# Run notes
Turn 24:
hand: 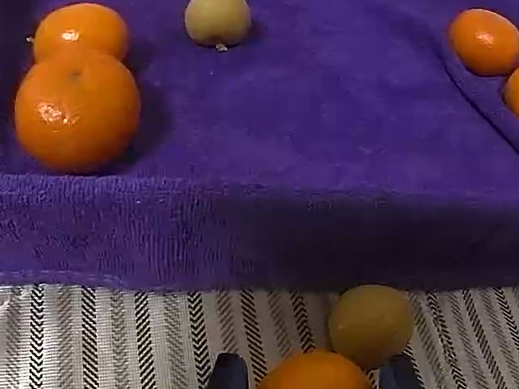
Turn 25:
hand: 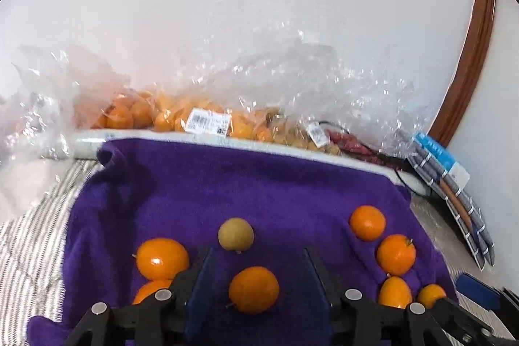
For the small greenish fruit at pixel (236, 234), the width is 2.8 centimetres.
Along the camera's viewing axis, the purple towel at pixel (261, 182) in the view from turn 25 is 24.0 centimetres out.
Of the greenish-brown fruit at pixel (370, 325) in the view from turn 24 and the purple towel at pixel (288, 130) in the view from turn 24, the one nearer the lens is the greenish-brown fruit.
